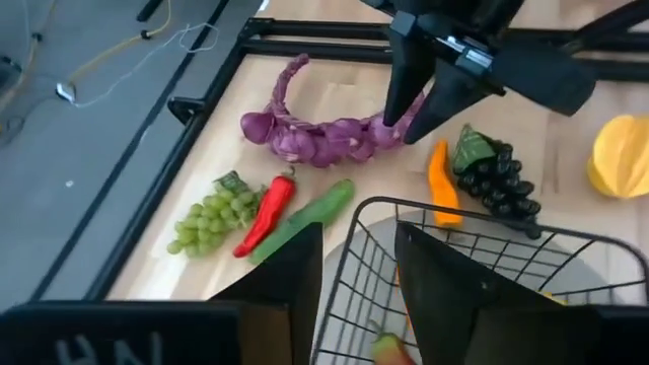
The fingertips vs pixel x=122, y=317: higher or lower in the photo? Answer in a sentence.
In the photo, the fingertips appear higher than pixel x=122, y=317.
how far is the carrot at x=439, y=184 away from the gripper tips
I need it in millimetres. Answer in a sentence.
The Euclidean distance from the gripper fingertips to the carrot at x=439, y=184 is 325 millimeters.
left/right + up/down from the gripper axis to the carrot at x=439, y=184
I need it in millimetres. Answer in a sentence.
It's 127 millimeters to the right and 83 millimeters down in the gripper's frame.
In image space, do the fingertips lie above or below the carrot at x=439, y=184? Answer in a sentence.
The fingertips appear below the carrot at x=439, y=184 in the 2D image.
